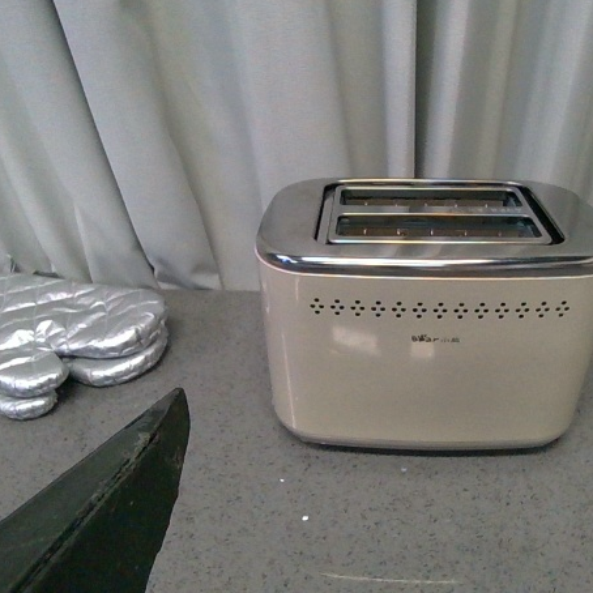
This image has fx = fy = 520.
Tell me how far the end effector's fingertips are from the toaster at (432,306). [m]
0.234 metres
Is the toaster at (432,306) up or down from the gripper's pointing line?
down
